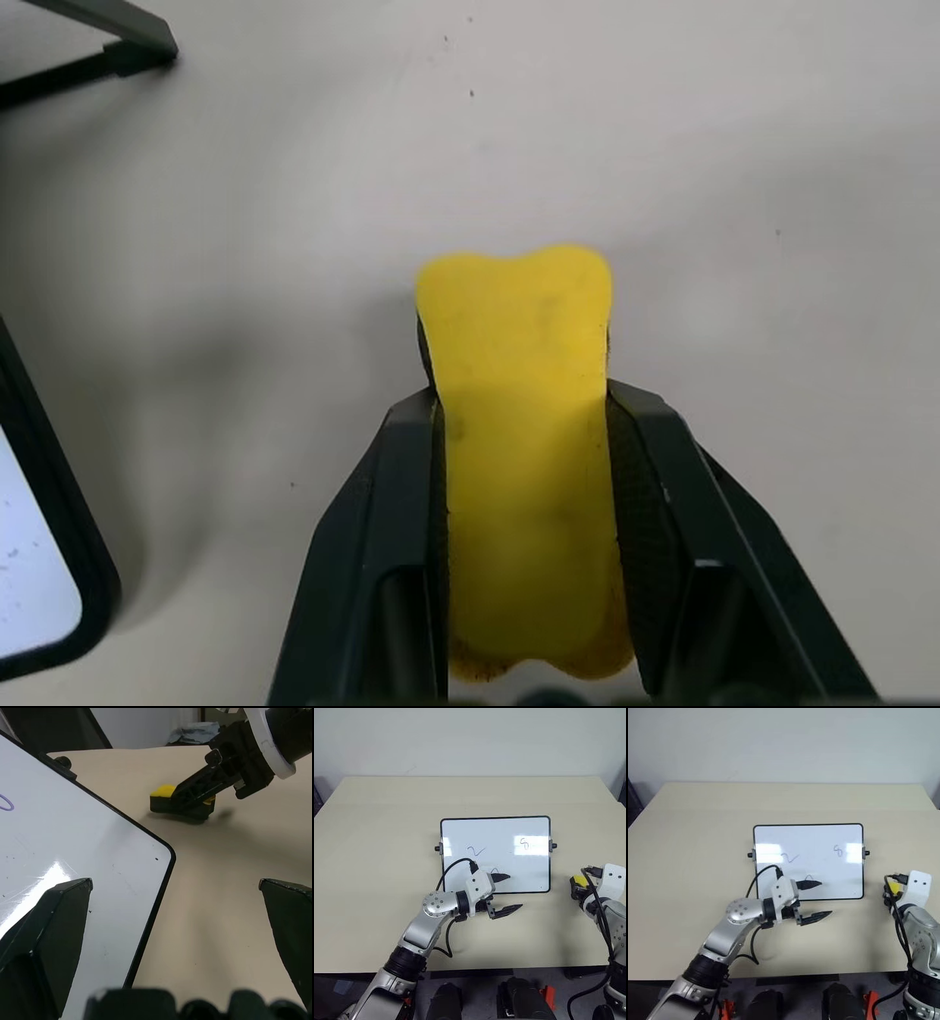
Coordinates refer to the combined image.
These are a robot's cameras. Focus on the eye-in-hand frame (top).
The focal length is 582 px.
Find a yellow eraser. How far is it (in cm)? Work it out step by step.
Pixel: (522, 396)
Endpoints: (512, 258), (534, 658)
Apparent span = sqrt((534 - 512)^2 + (658 - 258)^2) = 401 px
Real span: about 6.4 cm
Depth = focal length * real span / apparent span = 582 * 6.4 / 401 = 9.3 cm
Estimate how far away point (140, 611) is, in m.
0.120
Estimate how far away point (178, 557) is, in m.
0.122
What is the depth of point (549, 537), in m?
0.084
